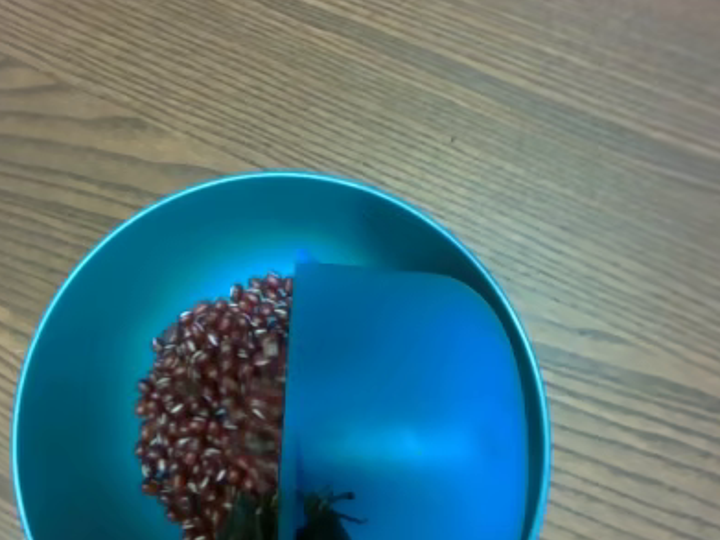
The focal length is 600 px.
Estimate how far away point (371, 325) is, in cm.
11.6
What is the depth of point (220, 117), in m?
0.30
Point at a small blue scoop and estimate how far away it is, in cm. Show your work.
Position in the image: (404, 422)
Edges: (284, 441), (527, 458)
Size in the image = √((527 - 284)² + (458 - 441)²) = 244 px
Actual size ≈ 4.4 cm
Depth = focal length · actual size / size in the image = 600 · 4.4 / 244 = 10.8 cm
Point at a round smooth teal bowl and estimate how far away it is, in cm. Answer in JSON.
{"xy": [227, 231], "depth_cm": 22.0}
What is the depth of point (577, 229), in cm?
28.4
